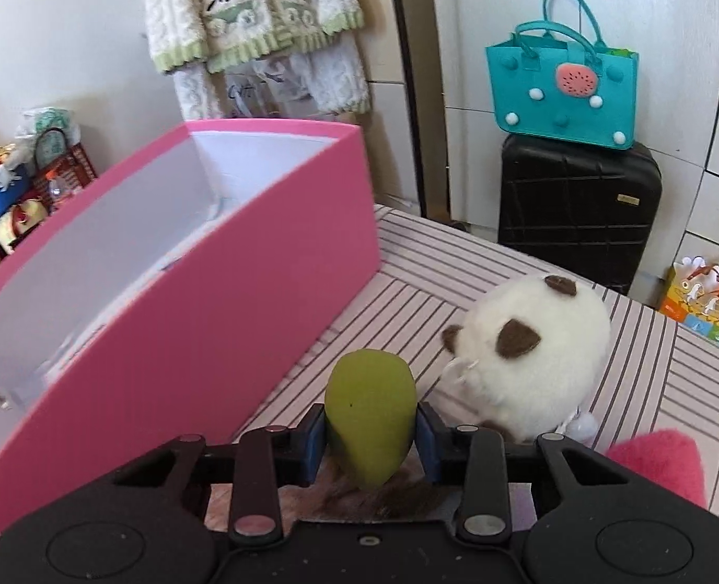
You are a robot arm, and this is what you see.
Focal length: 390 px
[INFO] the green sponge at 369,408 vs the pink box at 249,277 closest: green sponge
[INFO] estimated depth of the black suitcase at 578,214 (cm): 67.7
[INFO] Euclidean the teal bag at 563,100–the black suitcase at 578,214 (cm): 23.1
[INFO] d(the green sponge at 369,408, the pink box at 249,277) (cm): 8.4
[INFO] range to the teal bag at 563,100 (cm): 58.8
